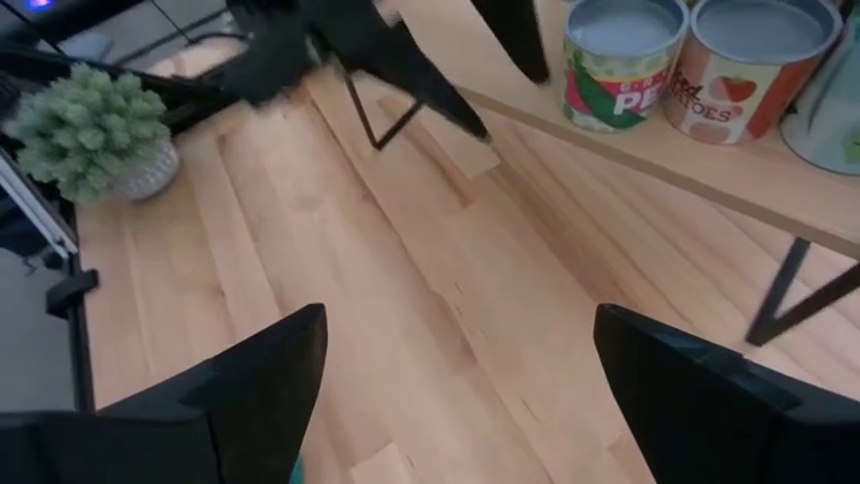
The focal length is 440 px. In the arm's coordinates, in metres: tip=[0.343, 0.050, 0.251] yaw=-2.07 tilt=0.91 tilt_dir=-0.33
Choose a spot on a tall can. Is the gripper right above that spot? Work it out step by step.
Tall can: pixel (820, 127)
Spot straight below the gripper: (517, 440)
Offset right in the image ≈ 0.175 m
Offset up in the image ≈ 0.128 m
Image right, in the arm's axes = (cos(yaw), sin(yaw)) = (cos(-2.07), sin(-2.07)) = (-0.479, -0.878)
Image up, in the arm's axes = (-sin(yaw), cos(yaw)) = (0.878, -0.479)
Move = offset right × image right + offset up × image up = 0.175 × (-0.479, -0.878) + 0.128 × (0.878, -0.479) = (0.029, -0.215) m
Target = tip + move = (0.343, 0.050) + (0.029, -0.215) = (0.372, -0.165) m
Distance to move = √(0.029² + (-0.215)²) = 0.217 m
Lined up (within 0.02 m)? 0.217 ≥ 0.02, so no
